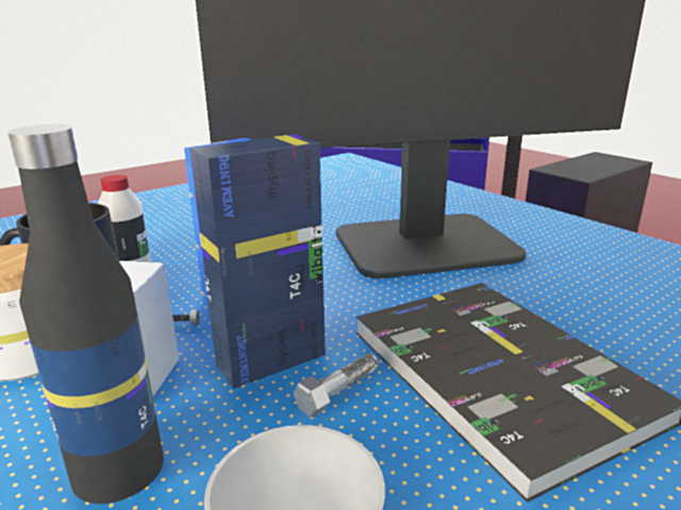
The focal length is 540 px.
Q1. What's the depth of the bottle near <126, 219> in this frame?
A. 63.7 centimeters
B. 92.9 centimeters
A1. A

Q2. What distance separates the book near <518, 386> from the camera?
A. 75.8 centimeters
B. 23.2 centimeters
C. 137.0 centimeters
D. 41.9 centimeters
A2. D

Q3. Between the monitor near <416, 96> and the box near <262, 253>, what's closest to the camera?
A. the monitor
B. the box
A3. B

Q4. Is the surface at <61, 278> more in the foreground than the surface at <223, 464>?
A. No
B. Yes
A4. B

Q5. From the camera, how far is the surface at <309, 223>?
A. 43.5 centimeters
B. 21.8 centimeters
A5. A

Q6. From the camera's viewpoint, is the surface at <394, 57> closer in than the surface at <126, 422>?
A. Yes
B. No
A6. B

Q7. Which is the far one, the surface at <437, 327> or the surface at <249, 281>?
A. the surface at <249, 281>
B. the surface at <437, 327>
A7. B

